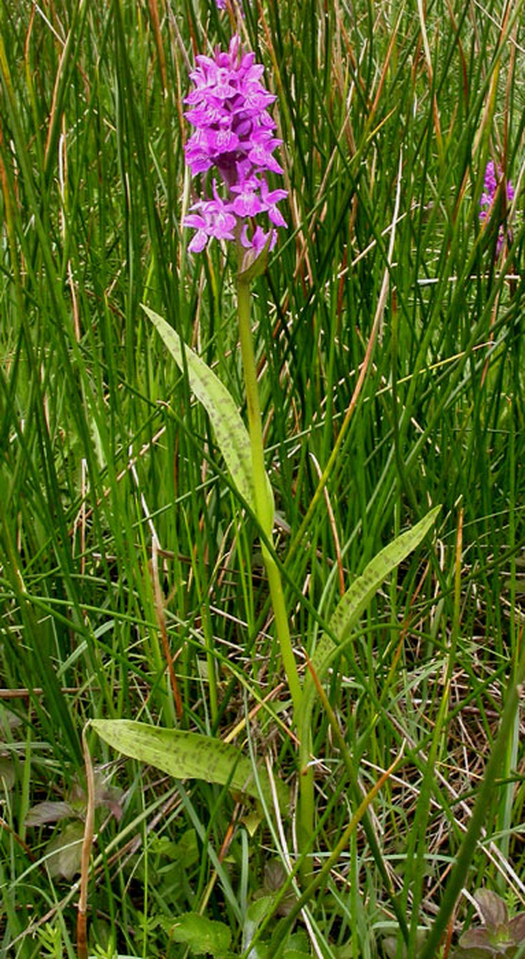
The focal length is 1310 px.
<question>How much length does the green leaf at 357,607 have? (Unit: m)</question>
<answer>Looks like 0.095 m.</answer>
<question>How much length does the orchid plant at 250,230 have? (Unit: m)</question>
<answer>Looks like 0.296 m.</answer>
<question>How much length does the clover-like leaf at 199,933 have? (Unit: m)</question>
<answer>Looks like 0.024 m.</answer>
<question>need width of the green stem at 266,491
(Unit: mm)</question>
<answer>6 mm wide.</answer>
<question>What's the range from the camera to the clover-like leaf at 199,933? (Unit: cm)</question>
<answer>43.8 cm from the camera.</answer>
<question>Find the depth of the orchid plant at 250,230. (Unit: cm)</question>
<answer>I'd estimate 49.0 cm.</answer>
